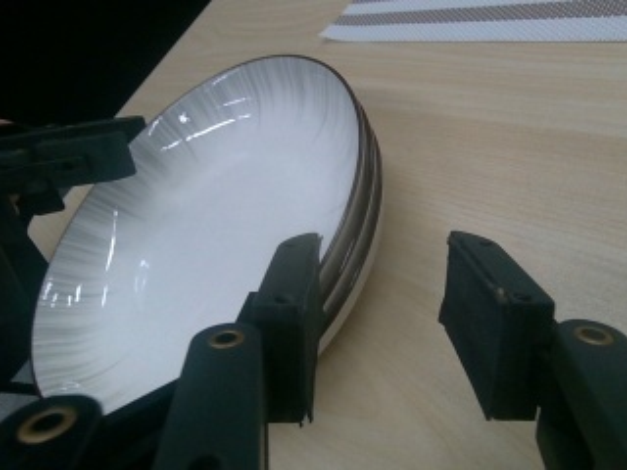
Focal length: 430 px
[request] I want to know how far the spot at pixel (520, 365) is from the camera.
[reply] 6.5 centimetres
[request] Depth to the spot at pixel (624, 42), please.
[reply] 16.5 centimetres
[request] Given the spot at pixel (504, 302) and the spot at pixel (414, 414), return the one closer to the camera.
[reply] the spot at pixel (504, 302)
[request] The spot at pixel (414, 414) and the spot at pixel (504, 302): distance?
[reply] 9.3 centimetres
[request] Depth-wise, the spot at pixel (210, 341) or the spot at pixel (624, 200): which comes first?
[reply] the spot at pixel (210, 341)
[request] Where along the depth axis is the spot at pixel (294, 324), counting from the camera?
[reply] 7.6 centimetres
